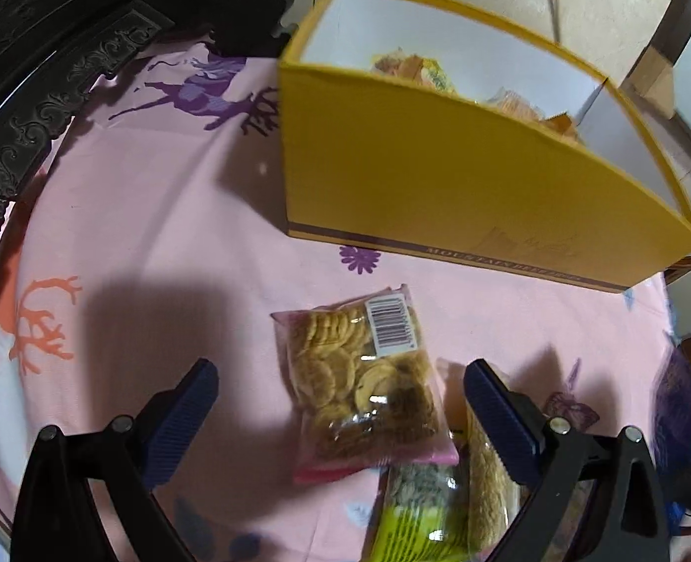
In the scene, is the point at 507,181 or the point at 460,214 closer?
the point at 507,181

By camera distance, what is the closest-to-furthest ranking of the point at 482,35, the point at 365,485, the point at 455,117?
the point at 455,117, the point at 365,485, the point at 482,35

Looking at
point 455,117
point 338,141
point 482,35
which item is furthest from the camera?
point 482,35

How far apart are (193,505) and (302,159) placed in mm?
196

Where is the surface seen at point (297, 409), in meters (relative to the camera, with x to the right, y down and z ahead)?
(-0.026, 0.071, 0.156)

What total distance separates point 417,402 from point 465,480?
61mm

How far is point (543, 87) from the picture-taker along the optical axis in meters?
0.243

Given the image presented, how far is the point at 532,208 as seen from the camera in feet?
0.437

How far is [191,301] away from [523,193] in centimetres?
19.3

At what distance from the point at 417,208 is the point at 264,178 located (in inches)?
4.69

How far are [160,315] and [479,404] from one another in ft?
0.582

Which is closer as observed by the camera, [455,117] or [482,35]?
[455,117]

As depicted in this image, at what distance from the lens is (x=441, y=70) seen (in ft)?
0.781

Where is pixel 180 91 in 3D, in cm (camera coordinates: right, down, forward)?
(-17.5, -20.2, 24.5)

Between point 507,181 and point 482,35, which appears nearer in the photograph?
point 507,181

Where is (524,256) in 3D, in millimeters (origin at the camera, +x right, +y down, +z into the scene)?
(120, -16, 179)

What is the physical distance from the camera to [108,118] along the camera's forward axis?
22.6cm

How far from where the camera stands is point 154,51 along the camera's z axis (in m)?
0.262

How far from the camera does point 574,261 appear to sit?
0.174 meters

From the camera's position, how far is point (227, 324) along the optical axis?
0.168 metres

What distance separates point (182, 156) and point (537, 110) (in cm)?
35.5

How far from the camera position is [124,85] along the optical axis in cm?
25.0

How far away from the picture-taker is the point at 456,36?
0.218 metres
